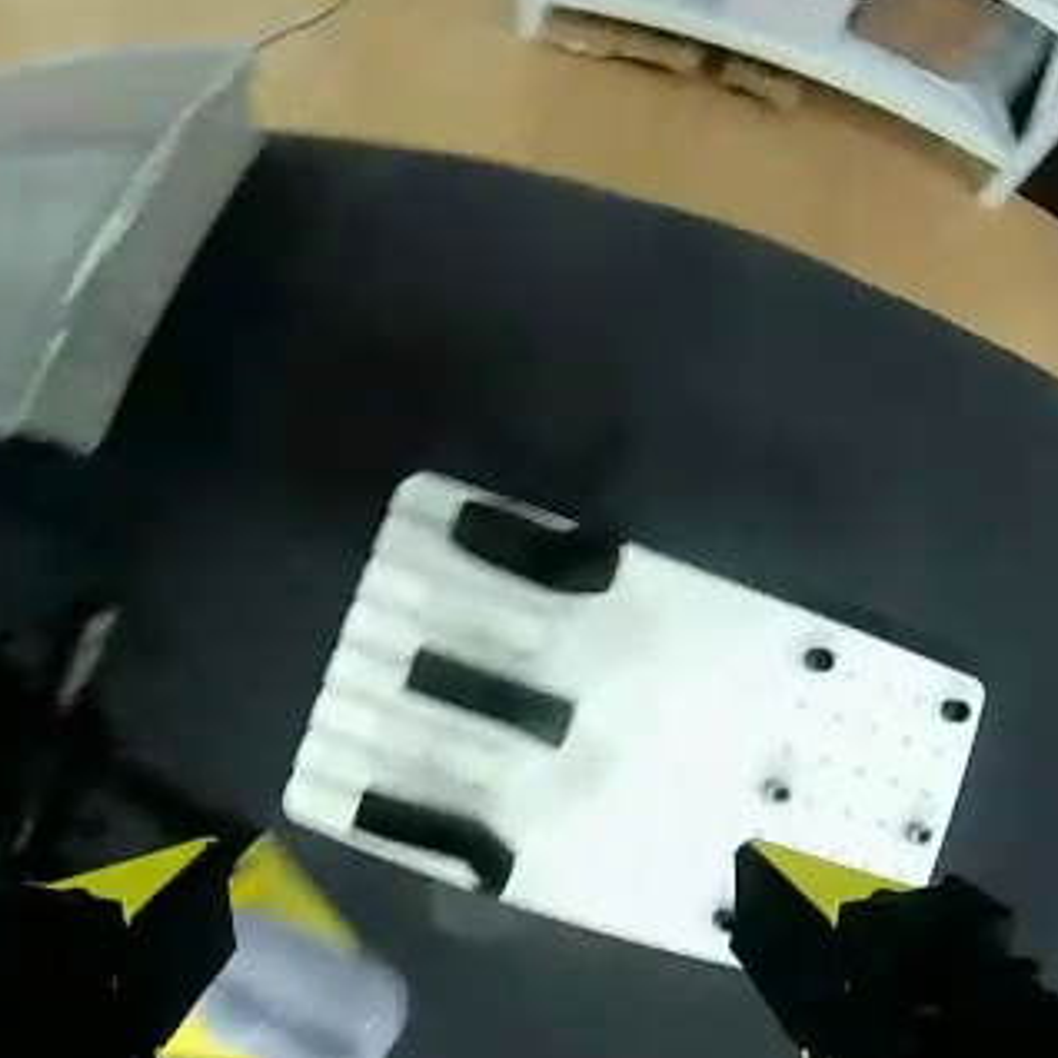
How wide should I open the fingers to get around the board at (637, 746)? Roughly is fine.
=> about 16 cm
what's the real distance the case at (307, 1016) to the board at (637, 746)
Roughly is fine.
=> about 19 cm
Give me the depth of the board at (637, 746). Roughly is fine.
=> about 29 cm
